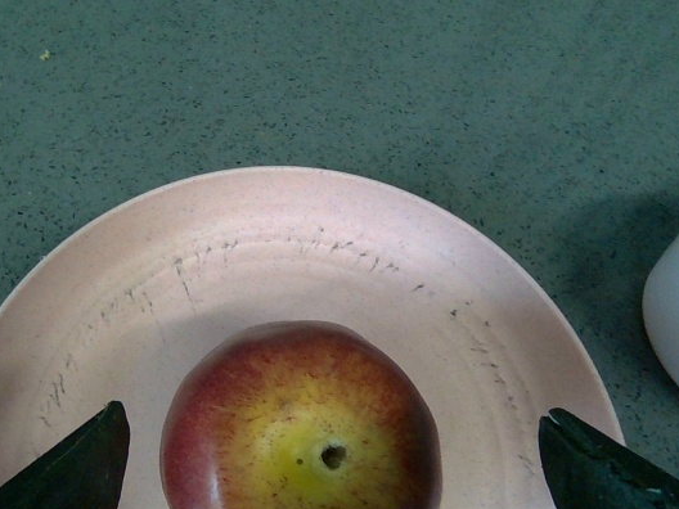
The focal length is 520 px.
Q1. quick check: the plate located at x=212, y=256 left or right of the tool tip
a. left
b. right
A1. a.

Q2. How far should the end effector advance along its axis to be level with the plate?
a. 12.2 centimetres
b. 17.8 centimetres
A2. a.

Q3. How much should the claw move across and up or down to aim at the apple?
A3. left 0.5 centimetres / down 1.7 centimetres

